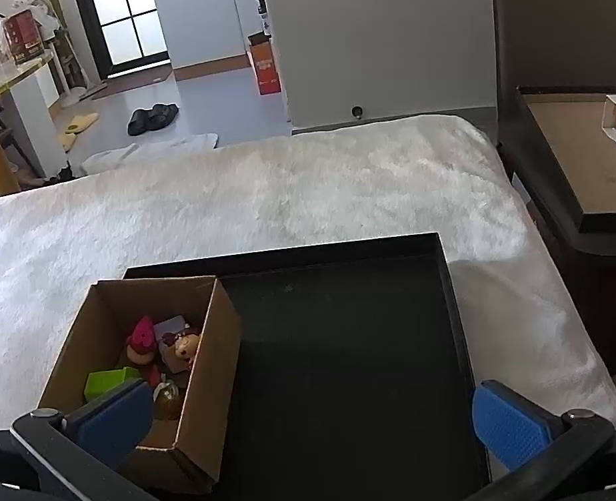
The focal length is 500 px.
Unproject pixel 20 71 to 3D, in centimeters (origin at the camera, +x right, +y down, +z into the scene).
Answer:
(-70.1, -44.2, 100.9)

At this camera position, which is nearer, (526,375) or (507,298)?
(526,375)

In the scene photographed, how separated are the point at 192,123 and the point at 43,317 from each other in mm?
1758

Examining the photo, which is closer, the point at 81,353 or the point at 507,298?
the point at 81,353

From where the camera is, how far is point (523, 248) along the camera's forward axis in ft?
1.818

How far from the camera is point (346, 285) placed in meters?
0.561

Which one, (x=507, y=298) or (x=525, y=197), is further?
(x=525, y=197)

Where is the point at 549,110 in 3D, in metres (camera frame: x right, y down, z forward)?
(0.400, -0.235, 0.734)

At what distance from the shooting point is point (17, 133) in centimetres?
170.3

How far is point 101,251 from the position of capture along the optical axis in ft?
2.384

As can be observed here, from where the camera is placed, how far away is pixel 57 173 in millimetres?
1927

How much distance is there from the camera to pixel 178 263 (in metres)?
0.596

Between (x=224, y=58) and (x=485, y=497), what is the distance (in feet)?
9.599

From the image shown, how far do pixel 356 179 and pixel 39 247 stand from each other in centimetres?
54.7

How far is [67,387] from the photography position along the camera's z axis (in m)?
0.413

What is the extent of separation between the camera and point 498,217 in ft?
1.997

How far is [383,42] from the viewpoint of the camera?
161.6 cm

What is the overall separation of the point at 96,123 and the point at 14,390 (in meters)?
2.305

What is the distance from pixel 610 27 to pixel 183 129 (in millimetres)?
1831

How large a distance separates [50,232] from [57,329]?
29.2 cm

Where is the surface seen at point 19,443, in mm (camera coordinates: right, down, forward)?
(-52, 34, 73)

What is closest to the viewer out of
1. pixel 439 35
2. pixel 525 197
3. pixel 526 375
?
pixel 526 375

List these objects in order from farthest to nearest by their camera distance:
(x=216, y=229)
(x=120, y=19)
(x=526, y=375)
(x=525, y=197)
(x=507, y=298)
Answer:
(x=120, y=19) → (x=525, y=197) → (x=216, y=229) → (x=507, y=298) → (x=526, y=375)
